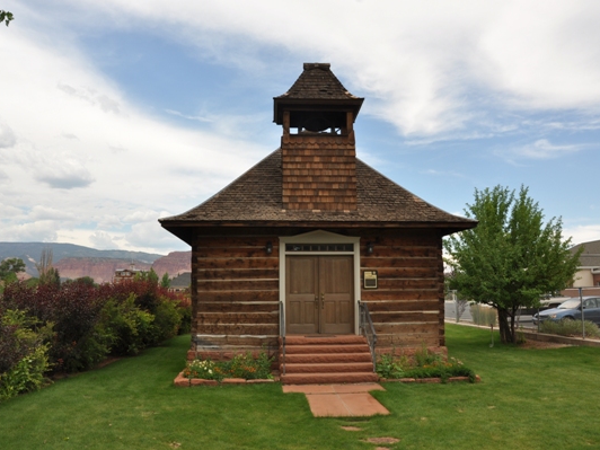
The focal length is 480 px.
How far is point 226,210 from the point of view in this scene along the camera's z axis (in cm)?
1237

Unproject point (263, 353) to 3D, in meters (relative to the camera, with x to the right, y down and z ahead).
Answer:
(-0.88, 3.09, 11.47)

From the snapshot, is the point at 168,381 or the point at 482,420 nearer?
the point at 482,420

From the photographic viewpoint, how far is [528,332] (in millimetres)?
19164

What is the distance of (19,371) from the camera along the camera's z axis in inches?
380

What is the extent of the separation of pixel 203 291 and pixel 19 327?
4.09 metres

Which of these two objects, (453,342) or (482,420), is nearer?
(482,420)

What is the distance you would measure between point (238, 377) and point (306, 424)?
11.2 ft

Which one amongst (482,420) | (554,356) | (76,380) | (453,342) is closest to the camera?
(482,420)

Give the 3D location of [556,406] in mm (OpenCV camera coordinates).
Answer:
(4648, 3288, 8653)

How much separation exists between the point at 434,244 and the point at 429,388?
3938 millimetres

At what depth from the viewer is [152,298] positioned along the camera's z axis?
18.0 meters

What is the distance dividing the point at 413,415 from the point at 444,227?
5.37 metres

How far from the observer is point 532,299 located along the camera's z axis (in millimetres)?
16129

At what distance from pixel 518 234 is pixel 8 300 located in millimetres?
15980

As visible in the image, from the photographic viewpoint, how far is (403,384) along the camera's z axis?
10.5m

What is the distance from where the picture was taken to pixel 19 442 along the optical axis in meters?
6.78

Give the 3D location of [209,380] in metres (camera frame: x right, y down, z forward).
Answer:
(-1.99, 3.41, 10.45)

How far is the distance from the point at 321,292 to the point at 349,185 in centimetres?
306

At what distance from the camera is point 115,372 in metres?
12.2

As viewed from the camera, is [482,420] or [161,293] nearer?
[482,420]

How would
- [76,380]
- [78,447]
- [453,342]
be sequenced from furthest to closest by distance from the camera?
1. [453,342]
2. [76,380]
3. [78,447]

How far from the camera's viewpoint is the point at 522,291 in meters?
15.8
